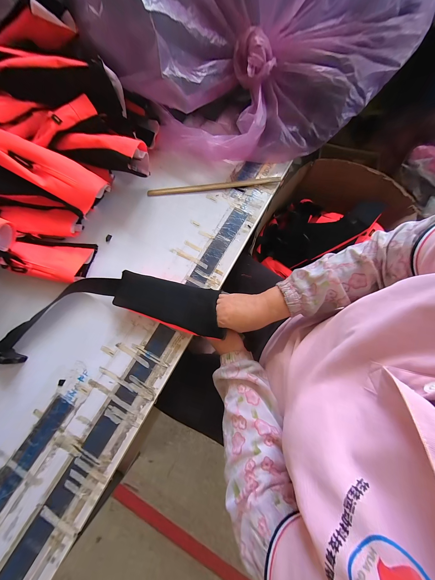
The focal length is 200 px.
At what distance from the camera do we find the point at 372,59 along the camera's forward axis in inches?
17.65

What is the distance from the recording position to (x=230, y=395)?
0.34 metres

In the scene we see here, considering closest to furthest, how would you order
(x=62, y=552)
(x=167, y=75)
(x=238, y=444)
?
(x=238, y=444) → (x=62, y=552) → (x=167, y=75)

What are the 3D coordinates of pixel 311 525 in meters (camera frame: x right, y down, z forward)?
(0.073, 0.183, 0.155)

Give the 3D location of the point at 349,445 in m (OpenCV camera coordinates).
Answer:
(0.114, 0.133, 0.172)

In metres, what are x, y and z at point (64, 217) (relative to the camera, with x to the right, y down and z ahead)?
(-0.358, -0.170, 0.469)

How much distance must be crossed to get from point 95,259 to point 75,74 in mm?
369

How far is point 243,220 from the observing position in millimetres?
492

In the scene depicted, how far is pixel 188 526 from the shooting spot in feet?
2.98

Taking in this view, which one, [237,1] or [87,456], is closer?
[87,456]

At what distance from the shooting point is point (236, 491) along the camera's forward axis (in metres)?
0.26

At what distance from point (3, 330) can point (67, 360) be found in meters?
0.17

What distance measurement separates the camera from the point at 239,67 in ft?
1.51

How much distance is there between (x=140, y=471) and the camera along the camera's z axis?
0.94 metres

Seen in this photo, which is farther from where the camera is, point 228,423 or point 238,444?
point 228,423

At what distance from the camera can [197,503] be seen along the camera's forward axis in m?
0.94

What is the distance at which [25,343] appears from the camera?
412 millimetres

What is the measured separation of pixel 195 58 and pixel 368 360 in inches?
26.66

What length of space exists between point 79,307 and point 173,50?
59.0 centimetres

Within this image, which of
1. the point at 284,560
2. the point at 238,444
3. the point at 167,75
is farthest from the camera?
the point at 167,75

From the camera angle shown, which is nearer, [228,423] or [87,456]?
[228,423]

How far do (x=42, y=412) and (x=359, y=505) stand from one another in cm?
50.0

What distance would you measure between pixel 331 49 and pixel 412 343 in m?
0.64
